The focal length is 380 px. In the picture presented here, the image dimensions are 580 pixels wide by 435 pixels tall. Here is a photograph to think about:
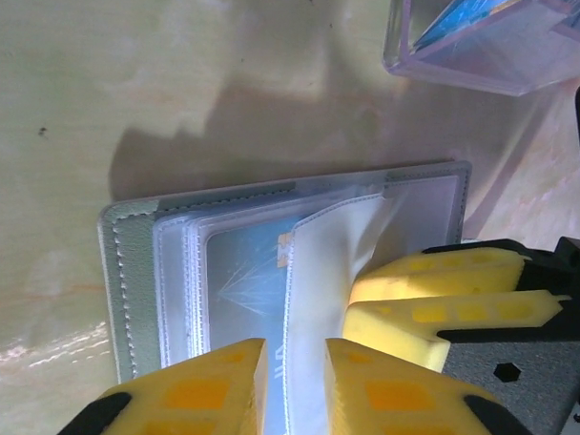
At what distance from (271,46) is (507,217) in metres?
0.189

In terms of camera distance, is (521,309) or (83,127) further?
(521,309)

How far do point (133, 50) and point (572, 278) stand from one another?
15.5cm

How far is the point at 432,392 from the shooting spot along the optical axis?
0.216ft

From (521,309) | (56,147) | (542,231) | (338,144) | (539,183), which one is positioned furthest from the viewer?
(542,231)

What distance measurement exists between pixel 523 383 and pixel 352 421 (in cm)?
6.3

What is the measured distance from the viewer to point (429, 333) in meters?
0.104

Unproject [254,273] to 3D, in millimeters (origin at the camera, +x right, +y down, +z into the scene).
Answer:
(-10, 16, 110)

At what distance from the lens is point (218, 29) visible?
0.312ft

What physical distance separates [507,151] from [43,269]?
21.6 cm

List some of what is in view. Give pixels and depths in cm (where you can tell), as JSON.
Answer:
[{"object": "blue credit card", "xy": [238, 283], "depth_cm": 10.7}, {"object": "clear plastic tray", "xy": [501, 54]}]

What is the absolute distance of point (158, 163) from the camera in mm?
96

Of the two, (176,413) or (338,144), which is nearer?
(176,413)

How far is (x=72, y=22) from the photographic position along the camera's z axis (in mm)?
77

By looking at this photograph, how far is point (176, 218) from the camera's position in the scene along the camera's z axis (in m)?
0.094

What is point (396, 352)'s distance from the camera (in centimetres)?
11.1

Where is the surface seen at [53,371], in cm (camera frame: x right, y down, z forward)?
(-6.1, 4.0, 9.6)

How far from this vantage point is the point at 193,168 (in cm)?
10.2
